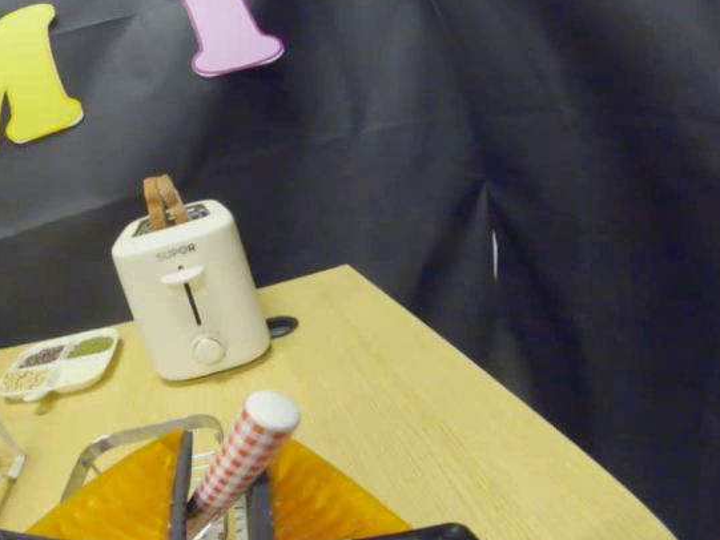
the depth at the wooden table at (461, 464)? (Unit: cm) 24.7 cm
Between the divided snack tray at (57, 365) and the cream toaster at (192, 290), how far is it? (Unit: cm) 25.4 cm
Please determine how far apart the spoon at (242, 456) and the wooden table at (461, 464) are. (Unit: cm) 21.0 cm
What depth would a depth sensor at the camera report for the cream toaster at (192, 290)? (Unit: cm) 34.3 cm
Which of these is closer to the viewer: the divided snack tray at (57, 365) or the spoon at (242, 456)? the spoon
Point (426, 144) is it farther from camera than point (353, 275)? yes
